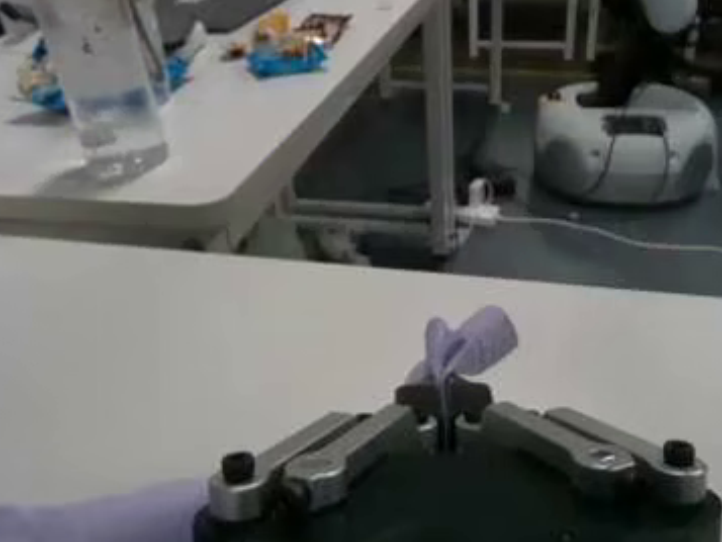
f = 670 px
Question: What's the depth to the spot at (170,205) in centimeters?
Answer: About 56 centimeters

Question: The spot at (504,191) farther than the spot at (57,41) by in centimeters?
Answer: About 158 centimeters

Question: Estimate depth: the spot at (215,156). (in centimeters)
Answer: About 63 centimeters

Question: What distance is the spot at (387,373) from the camera at in centimeters?
Answer: About 36 centimeters

Question: I need the actual distance from the spot at (57,41) to the spot at (170,205), not the on-screen one. (in centimeters)
Answer: About 15 centimeters

Question: How much larger is the depth of the spot at (512,124) than that of the spot at (31,500) in centimeters?
Answer: About 234 centimeters

Question: Q: distance between the spot at (504,191) and the spot at (215,156) in centimeters?
Answer: About 163 centimeters

